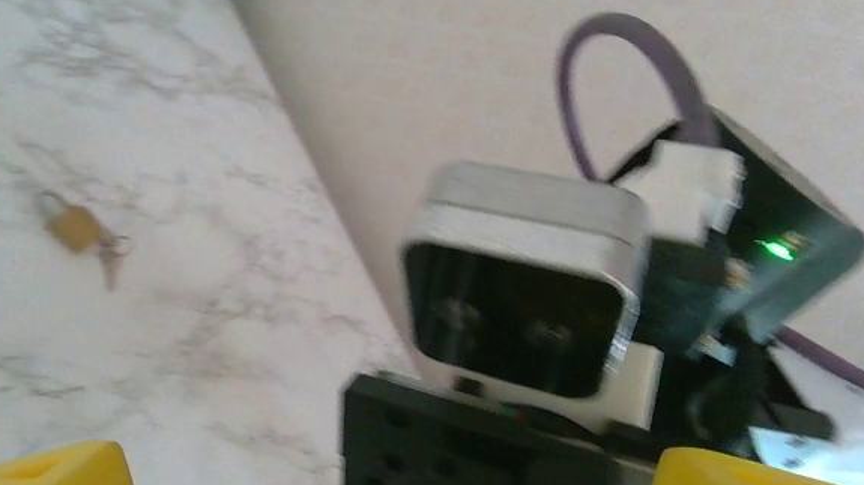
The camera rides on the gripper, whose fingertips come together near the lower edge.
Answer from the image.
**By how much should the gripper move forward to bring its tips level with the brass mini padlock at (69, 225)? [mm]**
To be level with the brass mini padlock at (69, 225), the gripper must still advance 260 mm.

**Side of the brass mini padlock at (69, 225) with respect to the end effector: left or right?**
The side of the gripper that the brass mini padlock at (69, 225) is on is the left.

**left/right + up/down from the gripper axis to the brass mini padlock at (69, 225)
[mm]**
The alignment correction needed for the brass mini padlock at (69, 225) in the tool frame is 199 mm to the left and 68 mm down.

